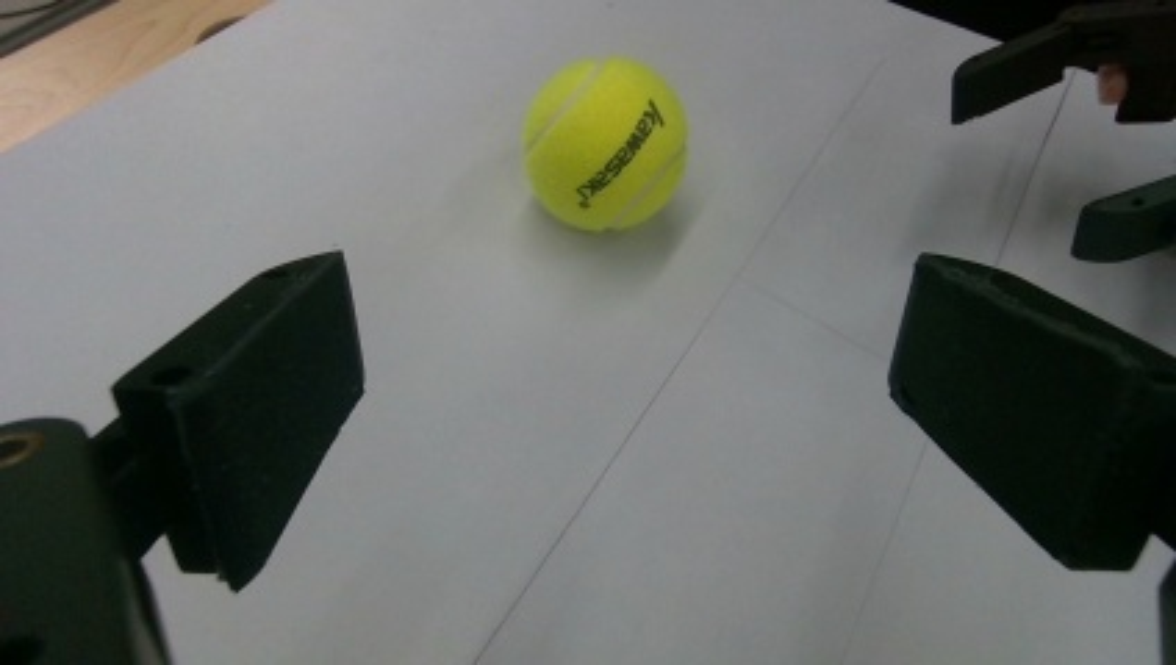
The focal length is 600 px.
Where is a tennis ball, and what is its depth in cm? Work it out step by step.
Position in the image: (606, 117)
Endpoints: (598, 63), (613, 228)
Size in the image = √((613 − 598)² + (228 − 63)²) = 166 px
Physical size ≈ 6.0 cm
Depth = focal length × physical size ÷ size in the image = 600 × 6.0 ÷ 166 = 21.7 cm
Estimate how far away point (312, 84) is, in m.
0.305
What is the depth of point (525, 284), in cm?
24.7
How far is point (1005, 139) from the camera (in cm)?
31.3
